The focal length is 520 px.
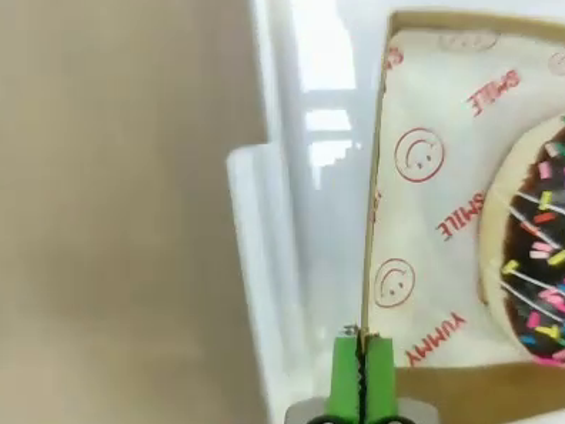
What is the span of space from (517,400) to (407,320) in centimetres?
6.0

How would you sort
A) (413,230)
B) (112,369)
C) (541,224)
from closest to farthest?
1. (541,224)
2. (413,230)
3. (112,369)

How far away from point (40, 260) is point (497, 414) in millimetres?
222

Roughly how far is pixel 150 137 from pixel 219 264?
0.062m

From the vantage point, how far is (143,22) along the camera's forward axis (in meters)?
0.204

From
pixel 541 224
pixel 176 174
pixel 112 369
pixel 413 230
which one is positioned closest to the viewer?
pixel 541 224

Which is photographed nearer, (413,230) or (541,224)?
(541,224)

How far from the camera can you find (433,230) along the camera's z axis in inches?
7.56

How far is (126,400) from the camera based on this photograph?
0.251 meters

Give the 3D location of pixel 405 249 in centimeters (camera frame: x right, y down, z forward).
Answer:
(4.7, 1.4, 19.4)

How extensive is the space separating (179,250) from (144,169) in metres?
0.038

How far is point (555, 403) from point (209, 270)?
16.2cm

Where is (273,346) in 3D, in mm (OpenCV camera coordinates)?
(-4, 53, 202)

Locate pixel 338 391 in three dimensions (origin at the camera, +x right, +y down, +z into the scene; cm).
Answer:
(1.4, 4.5, 12.4)

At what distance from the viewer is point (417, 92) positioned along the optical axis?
0.596 feet

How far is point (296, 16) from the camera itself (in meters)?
0.184

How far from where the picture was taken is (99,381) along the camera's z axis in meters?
0.251

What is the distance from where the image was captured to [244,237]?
190mm

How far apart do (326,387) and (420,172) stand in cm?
9.9

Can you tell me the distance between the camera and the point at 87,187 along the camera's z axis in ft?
0.739

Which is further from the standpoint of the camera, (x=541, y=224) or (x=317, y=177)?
(x=317, y=177)

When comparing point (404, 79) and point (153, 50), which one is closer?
point (404, 79)

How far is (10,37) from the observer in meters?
0.215
